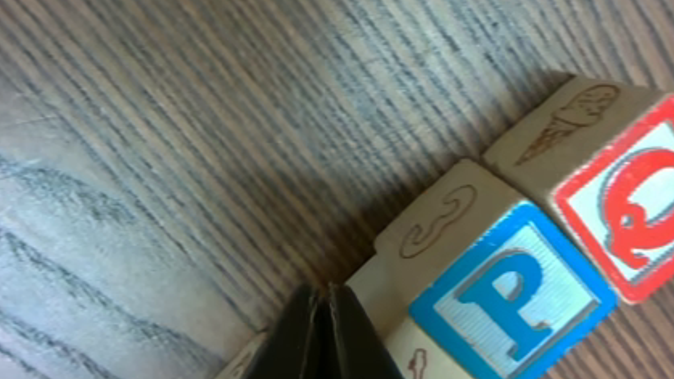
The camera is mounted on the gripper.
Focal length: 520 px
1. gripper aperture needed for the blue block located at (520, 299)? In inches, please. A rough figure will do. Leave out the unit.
1
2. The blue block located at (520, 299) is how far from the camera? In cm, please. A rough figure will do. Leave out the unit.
9
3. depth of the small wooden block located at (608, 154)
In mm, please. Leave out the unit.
89
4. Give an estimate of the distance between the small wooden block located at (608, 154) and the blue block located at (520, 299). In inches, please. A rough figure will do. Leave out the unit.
1
